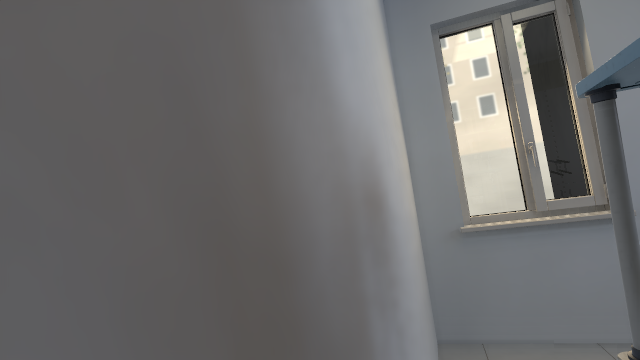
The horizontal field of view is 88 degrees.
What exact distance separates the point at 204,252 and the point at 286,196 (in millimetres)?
103

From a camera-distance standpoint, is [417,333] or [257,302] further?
[417,333]

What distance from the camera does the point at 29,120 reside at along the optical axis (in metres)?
0.093

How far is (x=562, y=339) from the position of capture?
6.393 ft

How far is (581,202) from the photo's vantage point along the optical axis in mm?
1997

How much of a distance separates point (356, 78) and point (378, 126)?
0.836ft

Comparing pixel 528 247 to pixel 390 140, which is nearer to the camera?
pixel 390 140

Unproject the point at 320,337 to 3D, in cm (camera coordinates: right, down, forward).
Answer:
(0.0, 12.8, 27.1)

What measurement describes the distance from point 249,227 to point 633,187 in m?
2.464

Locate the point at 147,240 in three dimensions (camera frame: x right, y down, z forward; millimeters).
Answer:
(-64, 23, 124)

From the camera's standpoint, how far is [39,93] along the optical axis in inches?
3.78

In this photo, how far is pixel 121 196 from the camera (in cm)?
11.6

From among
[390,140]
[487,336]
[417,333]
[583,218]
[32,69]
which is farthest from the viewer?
[487,336]

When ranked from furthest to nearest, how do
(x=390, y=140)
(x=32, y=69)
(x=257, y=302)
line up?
(x=390, y=140), (x=257, y=302), (x=32, y=69)

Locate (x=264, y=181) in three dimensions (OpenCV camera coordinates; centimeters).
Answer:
(-3.7, 0.1, 22.0)

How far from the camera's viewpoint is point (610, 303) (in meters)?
1.884

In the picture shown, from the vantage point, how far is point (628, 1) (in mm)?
1910

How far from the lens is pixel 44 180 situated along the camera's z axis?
9.4cm

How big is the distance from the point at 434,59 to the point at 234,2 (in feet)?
7.492

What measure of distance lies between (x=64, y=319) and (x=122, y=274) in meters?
0.021

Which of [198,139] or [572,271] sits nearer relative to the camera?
[198,139]

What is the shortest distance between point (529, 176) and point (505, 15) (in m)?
1.057

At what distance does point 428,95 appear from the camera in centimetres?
223.6
